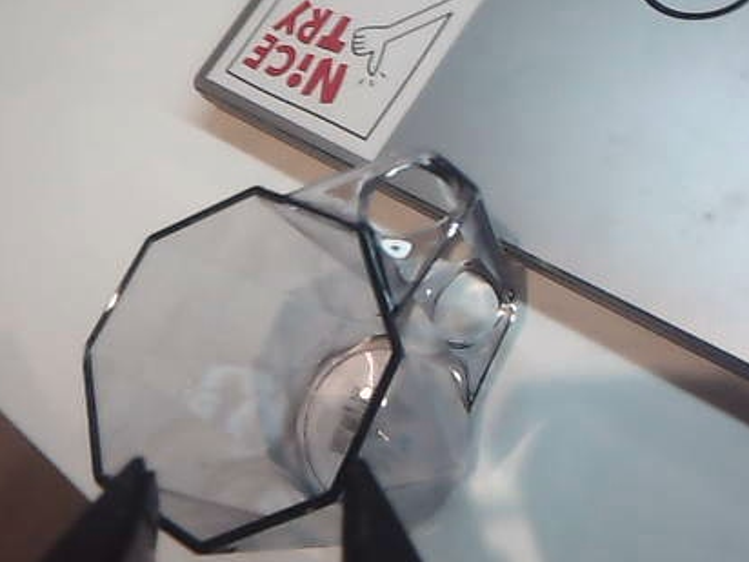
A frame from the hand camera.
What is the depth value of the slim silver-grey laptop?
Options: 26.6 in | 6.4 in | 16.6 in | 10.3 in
10.3 in
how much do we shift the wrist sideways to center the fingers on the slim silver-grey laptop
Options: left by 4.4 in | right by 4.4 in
right by 4.4 in
